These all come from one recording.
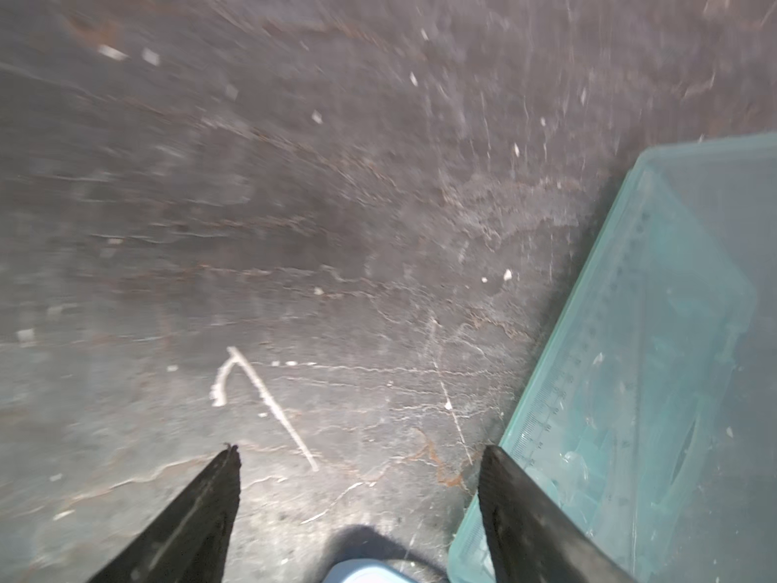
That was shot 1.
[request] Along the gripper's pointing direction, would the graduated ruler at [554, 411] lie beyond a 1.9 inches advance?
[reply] Yes
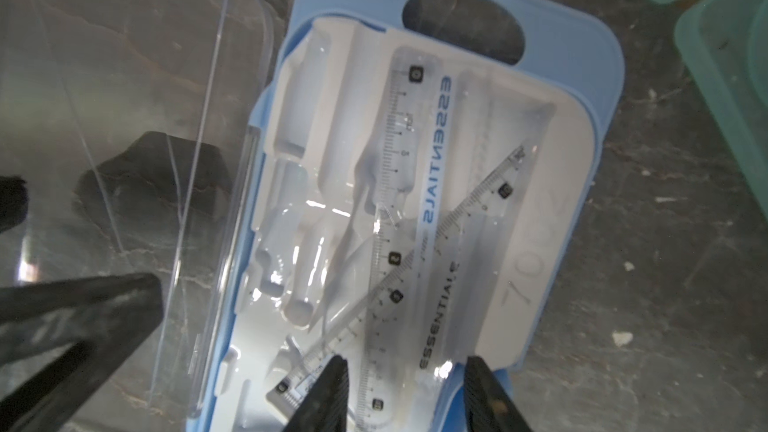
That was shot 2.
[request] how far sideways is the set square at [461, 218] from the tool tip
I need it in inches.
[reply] Right by 0.6 inches
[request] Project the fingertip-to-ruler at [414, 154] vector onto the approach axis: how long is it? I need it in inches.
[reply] About 0.9 inches
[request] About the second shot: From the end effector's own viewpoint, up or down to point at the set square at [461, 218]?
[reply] Up
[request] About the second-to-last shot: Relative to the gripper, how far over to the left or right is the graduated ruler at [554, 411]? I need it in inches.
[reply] Right by 4.7 inches
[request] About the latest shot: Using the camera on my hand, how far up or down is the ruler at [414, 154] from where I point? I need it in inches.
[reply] Up by 2.3 inches
